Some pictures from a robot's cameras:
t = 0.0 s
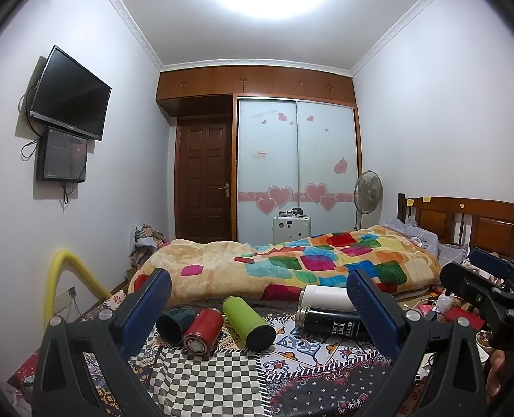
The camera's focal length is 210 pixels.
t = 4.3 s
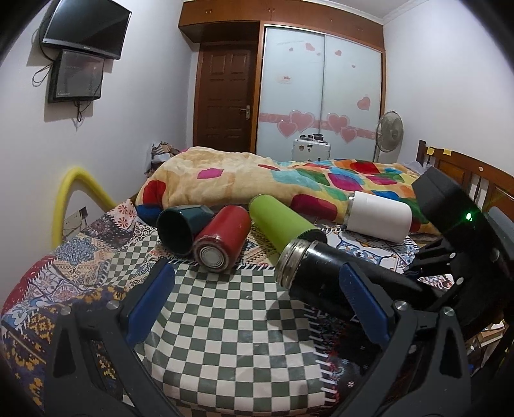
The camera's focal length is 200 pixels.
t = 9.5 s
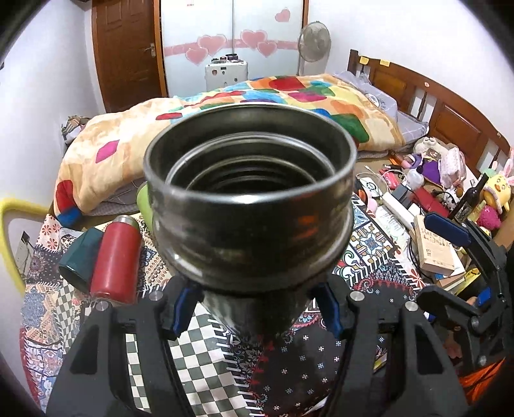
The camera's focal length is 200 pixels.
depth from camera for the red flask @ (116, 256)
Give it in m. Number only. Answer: 0.19
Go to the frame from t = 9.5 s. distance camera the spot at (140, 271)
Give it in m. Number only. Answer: 0.23
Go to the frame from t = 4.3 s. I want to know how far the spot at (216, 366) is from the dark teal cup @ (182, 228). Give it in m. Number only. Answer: 0.20
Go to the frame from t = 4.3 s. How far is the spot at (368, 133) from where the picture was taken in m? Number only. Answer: 1.99
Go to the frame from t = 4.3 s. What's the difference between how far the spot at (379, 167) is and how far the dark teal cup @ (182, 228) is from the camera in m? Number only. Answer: 0.76
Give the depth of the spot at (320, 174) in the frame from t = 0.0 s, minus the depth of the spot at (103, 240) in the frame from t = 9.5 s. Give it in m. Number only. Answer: 2.17
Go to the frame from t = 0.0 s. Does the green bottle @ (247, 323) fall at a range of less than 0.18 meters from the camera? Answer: no
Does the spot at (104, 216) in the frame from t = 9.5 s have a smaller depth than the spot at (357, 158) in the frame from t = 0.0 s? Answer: yes
